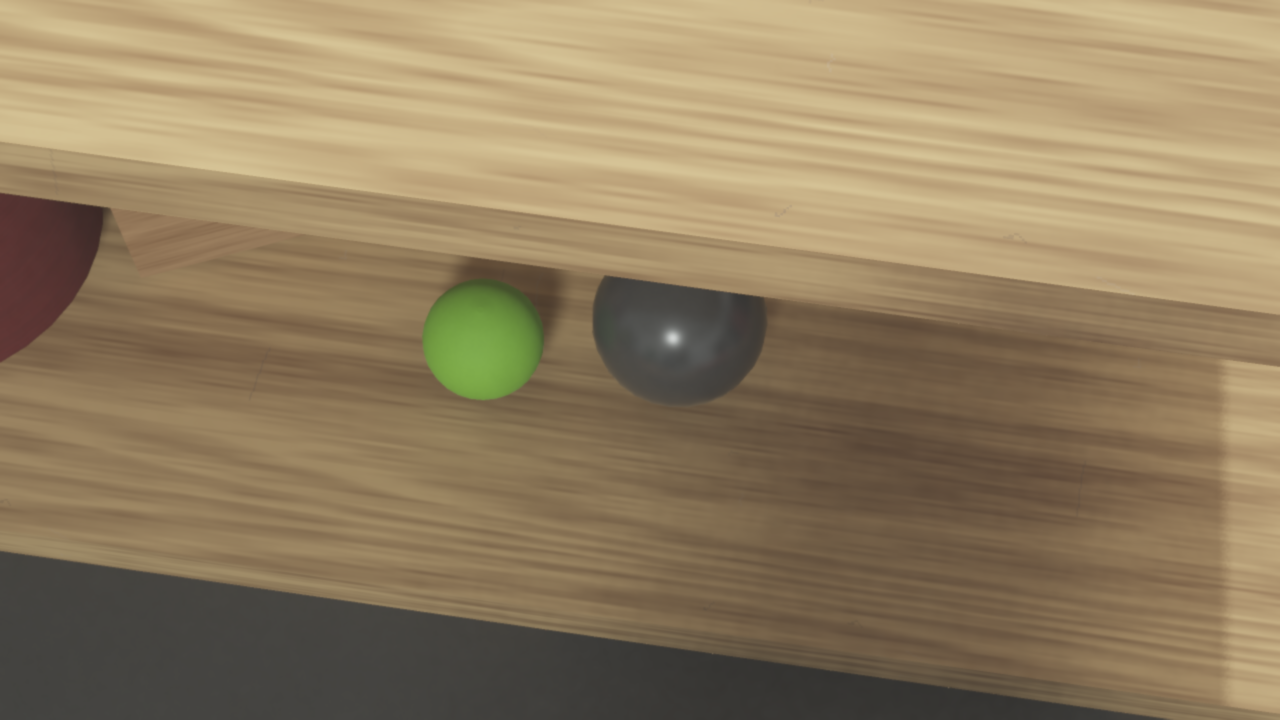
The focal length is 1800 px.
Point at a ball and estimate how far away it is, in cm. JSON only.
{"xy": [676, 339], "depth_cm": 39.0}
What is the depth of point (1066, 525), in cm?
41.0
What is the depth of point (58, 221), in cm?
40.9
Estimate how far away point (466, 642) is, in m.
0.41
